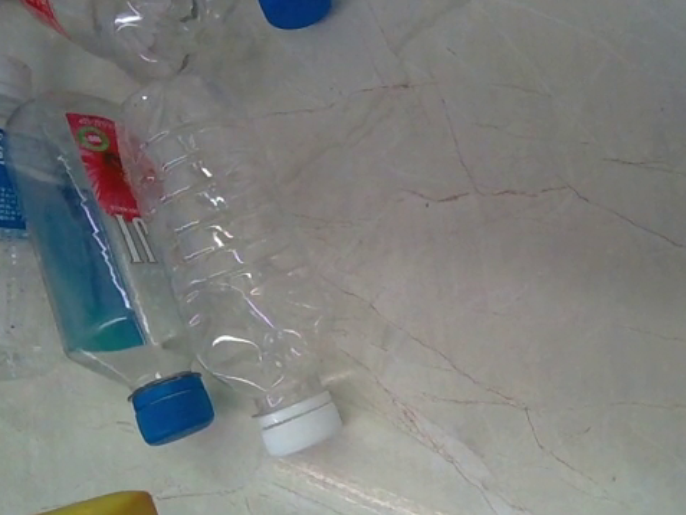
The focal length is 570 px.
Ignoring how they appear in the image, which is smaller: the blue cap near 173,406 or the blue-labelled bottle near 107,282? blue cap
In the wrist camera's frame, what's the left/right, up/down and forward/back translation from the blue cap near 173,406 to the white cap near 295,427? In cm, please. 5.4 to the right, 0.6 down, 1.4 back
Compared to the blue-labelled bottle, is the white cap near 295,427 more to the left or to the right in this photo? right
Which way in the image, up or down, should the robot move the blue-labelled bottle to put it at the blue cap near 173,406? down
Hey, can you tell me if the white cap near 295,427 is narrower than 3 cm? yes
